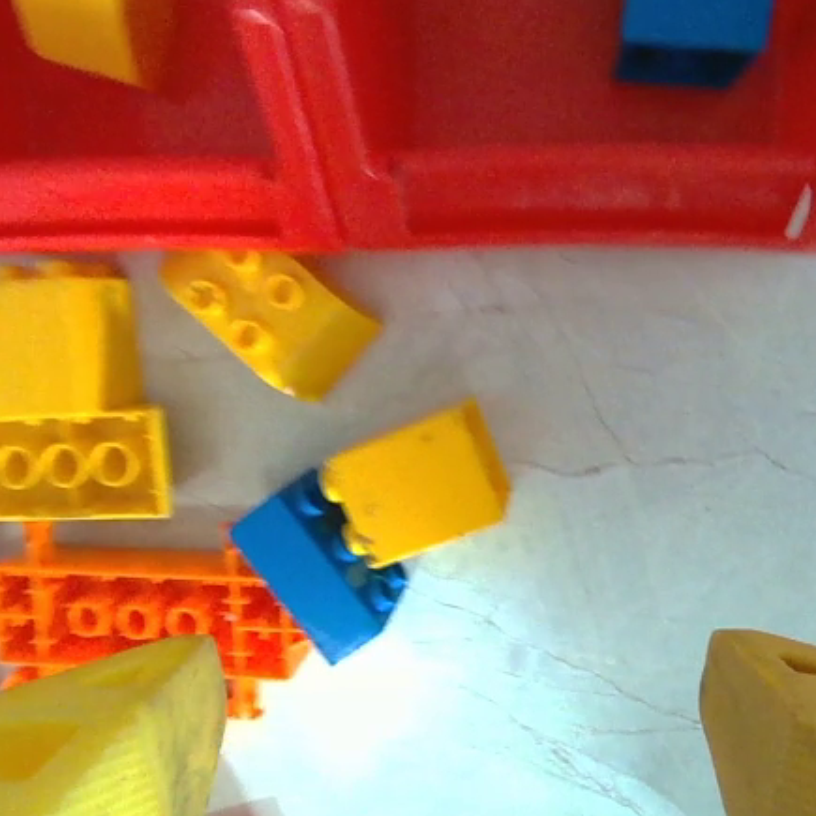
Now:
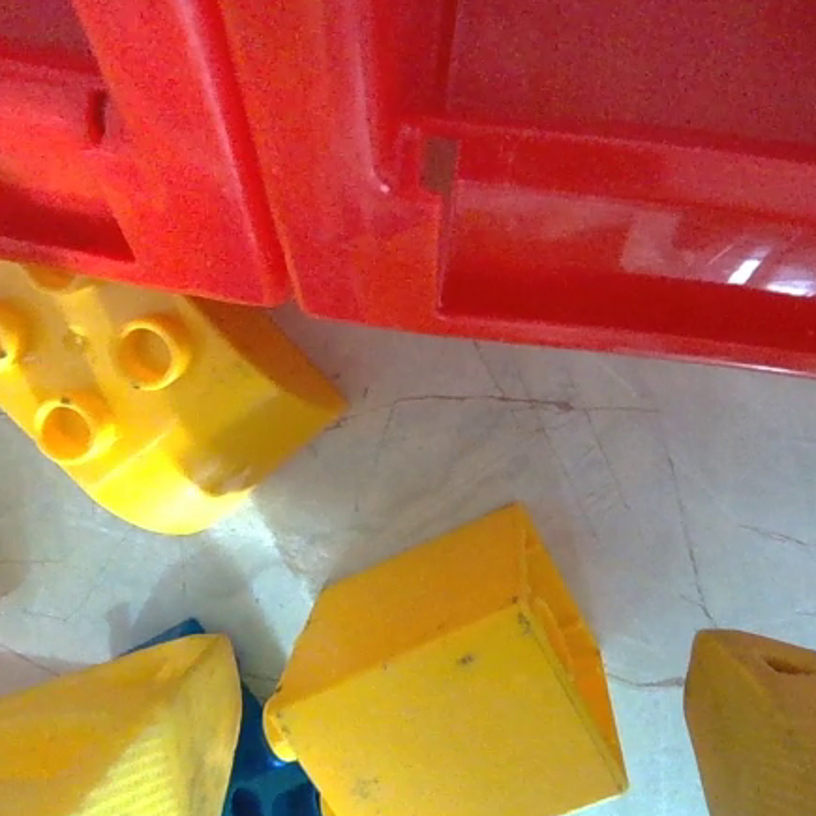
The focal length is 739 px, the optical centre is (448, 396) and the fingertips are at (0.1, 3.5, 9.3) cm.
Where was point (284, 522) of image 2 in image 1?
[359, 401]
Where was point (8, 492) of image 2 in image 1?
[212, 403]
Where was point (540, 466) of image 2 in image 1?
[492, 346]
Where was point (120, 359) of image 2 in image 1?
[270, 295]
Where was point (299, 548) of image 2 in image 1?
[367, 416]
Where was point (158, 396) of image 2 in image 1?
[289, 314]
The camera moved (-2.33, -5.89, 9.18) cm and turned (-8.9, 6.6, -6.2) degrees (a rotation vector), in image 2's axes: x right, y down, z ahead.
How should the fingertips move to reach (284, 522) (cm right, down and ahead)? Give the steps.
Same point in image 1: (359, 401)
Lens distortion: small
With the camera's turn undone = (359, 401) rotated by (8.9, -6.6, 6.2) degrees = (276, 270)
Parallax in y = 270 - 522 = -252 px
Pixels from centre = 270 - 396 = -126 px
Depth = (focal length * move down - pixels from centre * move ahead) / parallax = (739 * (-5.89) - (-126) * 9.18) / (-252) = (-4352.71 - (-1156.68)) / (-252) = -3196.03 / (-252) = 12.7 cm
Right of the camera = (x - centre x) * depth / focal length = (284 - 448) * 12.7 / 739 = -2.8 cm
Down from the camera = (y - centre y) * depth / focal length = (522 - 396) * 12.7 / 739 = 2.2 cm
From the fingertips = (right, down, depth) - fingertips = (-2.8, 2.2, 12.7) - (0.1, 3.5, 9.3) = (-2.9, -1.3, 3.4) cm
Would the fingertips close on that exact spot? no
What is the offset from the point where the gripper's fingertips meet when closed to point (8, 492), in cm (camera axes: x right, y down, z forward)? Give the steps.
Same point in image 1: (212, 403)
Lens distortion: small
With the camera's turn undone = (212, 403) rotated by (8.9, -6.6, 6.2) degrees = (117, 253)
Parallax in y = 253 - 492 = -239 px
Pixels from centre = 253 - 396 = -143 px
Depth = (focal length * move down - pixels from centre * move ahead) / parallax = (739 * (-5.89) - (-143) * 9.18) / (-239) = (-4352.71 - (-1312.74)) / (-239) = -3039.97 / (-239) = 12.7 cm
Right of the camera = (x - centre x) * depth / focal length = (8 - 448) * 12.7 / 739 = -7.6 cm
Down from the camera = (y - centre y) * depth / focal length = (492 - 396) * 12.7 / 739 = 1.6 cm
From the fingertips = (right, down, depth) - fingertips = (-7.6, 1.6, 12.7) - (0.1, 3.5, 9.3) = (-7.7, -1.9, 3.4) cm
Would the fingertips close on that exact spot? no
